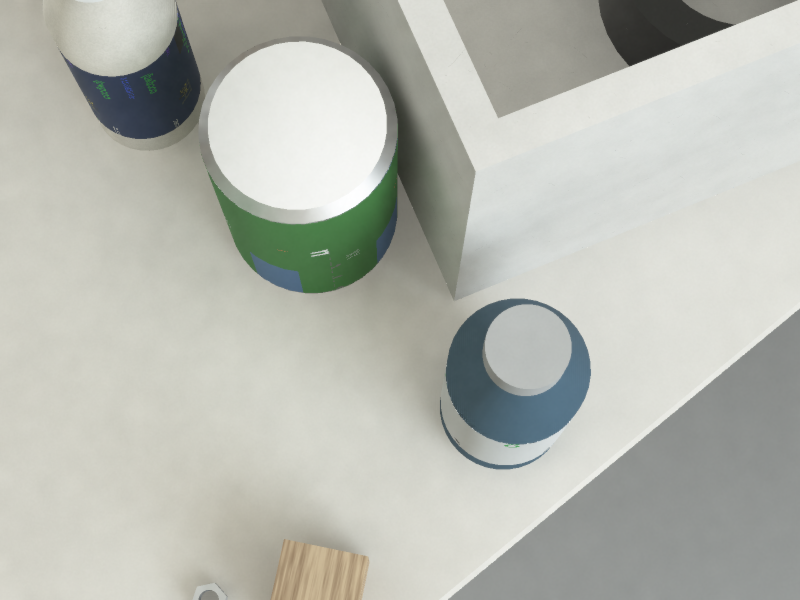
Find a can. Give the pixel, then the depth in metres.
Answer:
(303,161), 0.518 metres

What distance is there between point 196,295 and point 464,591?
948 millimetres

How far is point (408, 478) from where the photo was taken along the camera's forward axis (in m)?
0.600

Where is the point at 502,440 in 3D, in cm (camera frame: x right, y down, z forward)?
(3.8, 5.2, 52.5)

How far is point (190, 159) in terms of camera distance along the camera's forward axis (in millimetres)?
634

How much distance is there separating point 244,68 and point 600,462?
0.224 meters

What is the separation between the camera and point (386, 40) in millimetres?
522

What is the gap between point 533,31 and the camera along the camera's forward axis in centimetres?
64.7

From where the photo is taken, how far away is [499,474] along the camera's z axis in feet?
1.969

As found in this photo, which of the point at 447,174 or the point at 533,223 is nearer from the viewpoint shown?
the point at 447,174

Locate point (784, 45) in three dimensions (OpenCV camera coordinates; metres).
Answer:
(0.126, -0.084, 0.465)

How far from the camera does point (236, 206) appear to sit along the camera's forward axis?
1.709 feet

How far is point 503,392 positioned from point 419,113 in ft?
0.346

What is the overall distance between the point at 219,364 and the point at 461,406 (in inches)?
5.37

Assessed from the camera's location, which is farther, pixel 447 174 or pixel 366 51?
pixel 366 51

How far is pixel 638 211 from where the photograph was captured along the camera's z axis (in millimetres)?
600

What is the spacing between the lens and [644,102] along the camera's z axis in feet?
1.509

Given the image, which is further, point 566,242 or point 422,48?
point 566,242
